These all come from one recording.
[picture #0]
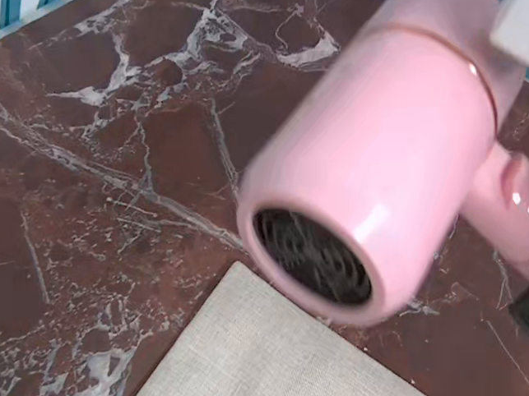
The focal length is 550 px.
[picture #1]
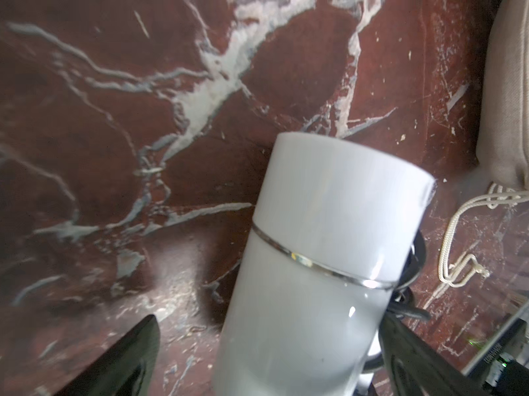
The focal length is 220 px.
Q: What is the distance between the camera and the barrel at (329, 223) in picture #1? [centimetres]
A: 7.4 centimeters
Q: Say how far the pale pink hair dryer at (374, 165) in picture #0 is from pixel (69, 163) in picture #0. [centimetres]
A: 28.6 centimeters
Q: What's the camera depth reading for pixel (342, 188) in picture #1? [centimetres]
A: 7.2 centimeters
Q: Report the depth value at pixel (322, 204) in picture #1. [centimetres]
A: 7.4 centimeters
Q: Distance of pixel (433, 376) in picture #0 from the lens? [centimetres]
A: 35.0 centimeters
